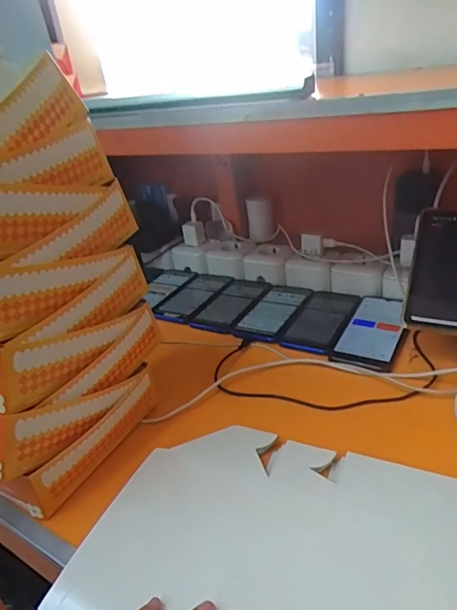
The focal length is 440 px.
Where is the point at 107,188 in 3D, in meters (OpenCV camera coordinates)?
(-0.115, -0.111, 0.422)

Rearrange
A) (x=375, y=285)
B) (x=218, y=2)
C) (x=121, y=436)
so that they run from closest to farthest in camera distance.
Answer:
1. (x=121, y=436)
2. (x=375, y=285)
3. (x=218, y=2)

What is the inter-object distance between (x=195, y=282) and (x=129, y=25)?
820 mm

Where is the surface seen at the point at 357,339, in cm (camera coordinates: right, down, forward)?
(17.4, 4.6, 59.4)

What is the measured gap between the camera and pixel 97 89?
1000mm

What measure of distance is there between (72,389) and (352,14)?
0.682 m

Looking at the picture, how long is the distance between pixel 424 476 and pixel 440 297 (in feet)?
0.757

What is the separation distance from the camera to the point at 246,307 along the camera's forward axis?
71.7 centimetres

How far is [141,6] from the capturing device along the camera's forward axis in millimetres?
1219

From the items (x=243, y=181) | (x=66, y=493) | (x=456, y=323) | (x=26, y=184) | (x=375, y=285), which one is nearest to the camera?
(x=26, y=184)

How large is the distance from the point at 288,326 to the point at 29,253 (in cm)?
38.4

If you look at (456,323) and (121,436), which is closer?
(121,436)

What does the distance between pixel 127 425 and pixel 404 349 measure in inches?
13.96

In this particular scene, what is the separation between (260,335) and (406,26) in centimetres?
50.6

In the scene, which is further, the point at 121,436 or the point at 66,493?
the point at 121,436

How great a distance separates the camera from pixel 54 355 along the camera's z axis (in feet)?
1.258

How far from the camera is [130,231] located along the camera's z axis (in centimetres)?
46.3

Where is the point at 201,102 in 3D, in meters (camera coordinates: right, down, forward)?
(-0.034, -0.256, 0.559)

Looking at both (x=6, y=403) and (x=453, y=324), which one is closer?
(x=6, y=403)

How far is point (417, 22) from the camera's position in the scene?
64.6 cm

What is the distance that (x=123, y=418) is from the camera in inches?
18.35

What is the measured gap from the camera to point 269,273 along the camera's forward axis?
0.774 metres

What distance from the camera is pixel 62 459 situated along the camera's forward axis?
1.313 feet
